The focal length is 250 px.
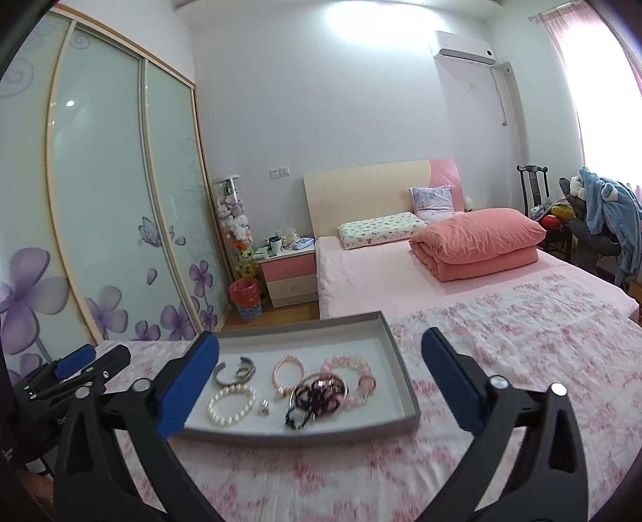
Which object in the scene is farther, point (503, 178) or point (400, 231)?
point (503, 178)

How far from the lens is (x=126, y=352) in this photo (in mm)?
154

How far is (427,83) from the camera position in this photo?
183.2 centimetres

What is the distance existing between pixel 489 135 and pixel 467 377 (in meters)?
2.983

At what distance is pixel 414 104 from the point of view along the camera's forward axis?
1911 mm

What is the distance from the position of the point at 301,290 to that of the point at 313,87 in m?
1.841

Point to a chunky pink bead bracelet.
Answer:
(355, 368)

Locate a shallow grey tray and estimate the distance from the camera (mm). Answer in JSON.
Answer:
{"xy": [405, 386], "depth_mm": 244}

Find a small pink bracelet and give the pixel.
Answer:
(287, 374)

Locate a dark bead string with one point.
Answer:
(317, 396)

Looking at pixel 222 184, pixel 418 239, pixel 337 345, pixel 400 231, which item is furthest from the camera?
pixel 222 184

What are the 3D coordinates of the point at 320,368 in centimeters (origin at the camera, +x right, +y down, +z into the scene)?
(0.1, 14.4, 31.1)

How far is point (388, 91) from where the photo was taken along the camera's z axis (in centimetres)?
187.5

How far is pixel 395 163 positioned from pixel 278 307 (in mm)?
1643

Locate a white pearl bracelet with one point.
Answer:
(231,404)

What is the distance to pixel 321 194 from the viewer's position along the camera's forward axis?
6.896 ft

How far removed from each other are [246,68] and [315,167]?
1255 millimetres

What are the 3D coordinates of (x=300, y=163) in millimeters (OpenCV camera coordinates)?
(-177, -864, 2087)

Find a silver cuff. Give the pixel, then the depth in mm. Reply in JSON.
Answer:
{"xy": [223, 372], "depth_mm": 339}

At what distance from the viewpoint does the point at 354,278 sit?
133.2 centimetres

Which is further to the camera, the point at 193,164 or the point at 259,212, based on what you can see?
the point at 259,212

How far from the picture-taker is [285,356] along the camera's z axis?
35.6 centimetres

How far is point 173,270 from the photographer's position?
4.658 feet
